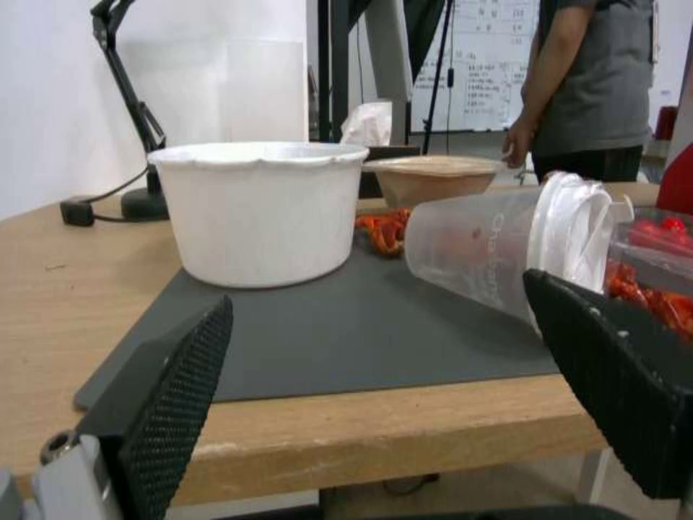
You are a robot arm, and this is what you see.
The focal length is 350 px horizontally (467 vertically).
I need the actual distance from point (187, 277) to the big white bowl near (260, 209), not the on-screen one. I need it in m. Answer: 0.114 metres
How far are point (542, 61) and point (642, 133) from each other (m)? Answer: 0.301 metres
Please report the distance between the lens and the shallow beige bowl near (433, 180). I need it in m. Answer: 0.475 metres
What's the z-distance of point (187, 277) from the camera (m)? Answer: 0.355 metres
